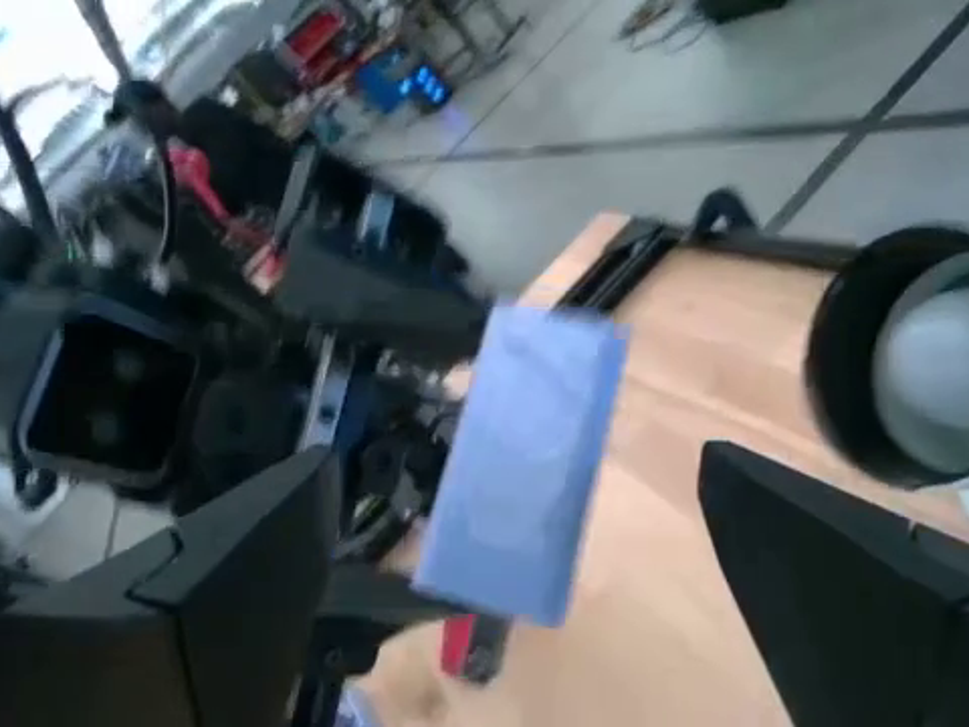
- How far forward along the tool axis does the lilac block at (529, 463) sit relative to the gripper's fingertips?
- 1.3 centimetres.
